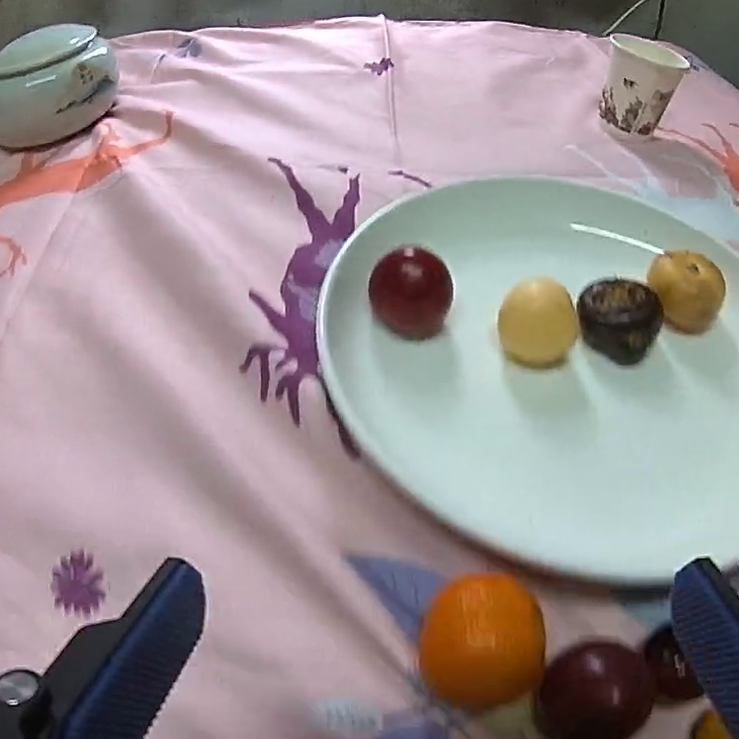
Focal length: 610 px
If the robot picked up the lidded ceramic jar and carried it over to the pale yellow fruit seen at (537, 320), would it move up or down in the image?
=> Down
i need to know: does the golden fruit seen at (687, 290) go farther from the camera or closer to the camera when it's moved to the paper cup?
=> Farther
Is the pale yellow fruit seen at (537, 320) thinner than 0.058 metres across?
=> Yes
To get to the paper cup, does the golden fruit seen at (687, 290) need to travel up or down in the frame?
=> Up
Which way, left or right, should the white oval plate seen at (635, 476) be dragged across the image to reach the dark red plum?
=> Left
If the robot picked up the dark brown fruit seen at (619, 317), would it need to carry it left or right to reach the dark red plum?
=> Left
